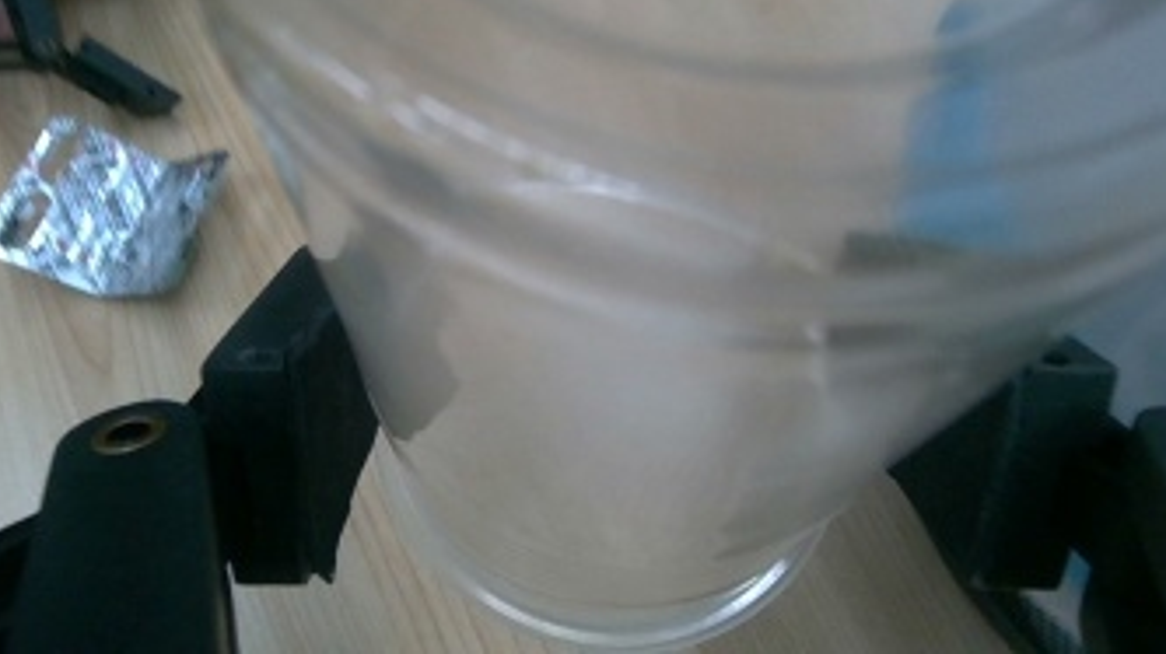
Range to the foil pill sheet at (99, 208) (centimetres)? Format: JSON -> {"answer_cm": 27.6}
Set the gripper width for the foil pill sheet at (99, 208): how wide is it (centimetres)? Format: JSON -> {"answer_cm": 6.7}
